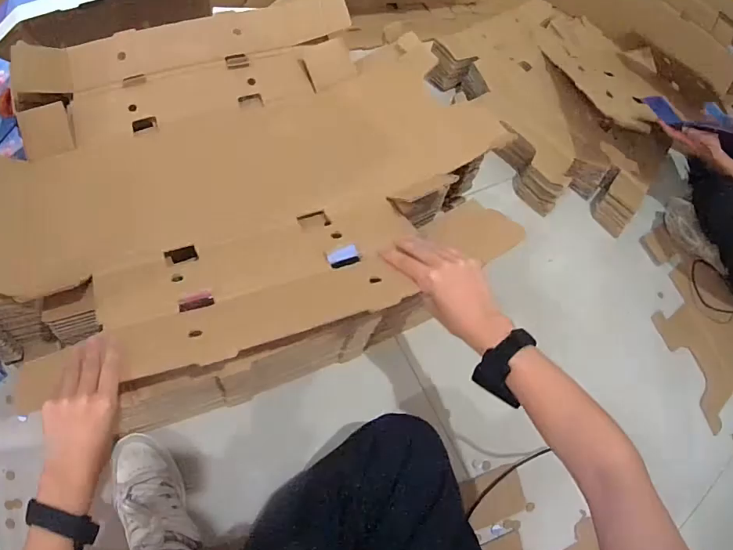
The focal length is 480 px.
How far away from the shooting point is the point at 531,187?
2.914 feet

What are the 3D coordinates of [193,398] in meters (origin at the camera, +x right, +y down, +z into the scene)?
(-0.202, 0.156, 0.546)

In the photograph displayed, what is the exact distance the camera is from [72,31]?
0.839 metres

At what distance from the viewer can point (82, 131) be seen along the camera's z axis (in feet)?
2.022

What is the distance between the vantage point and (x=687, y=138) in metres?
0.862

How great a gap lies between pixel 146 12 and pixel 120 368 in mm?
922

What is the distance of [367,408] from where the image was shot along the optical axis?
2.209 ft

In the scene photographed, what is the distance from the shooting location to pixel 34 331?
1.872ft

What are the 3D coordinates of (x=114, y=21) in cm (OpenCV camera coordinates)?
(-56.9, -57.9, 88.5)

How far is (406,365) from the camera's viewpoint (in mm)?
725

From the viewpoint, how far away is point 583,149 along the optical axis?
980 millimetres

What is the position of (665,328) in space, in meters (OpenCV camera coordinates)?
(0.622, 0.135, 0.849)

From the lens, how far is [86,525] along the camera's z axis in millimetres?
316

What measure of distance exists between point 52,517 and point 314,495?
0.320 metres

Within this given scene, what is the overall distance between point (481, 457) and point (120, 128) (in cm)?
73.9
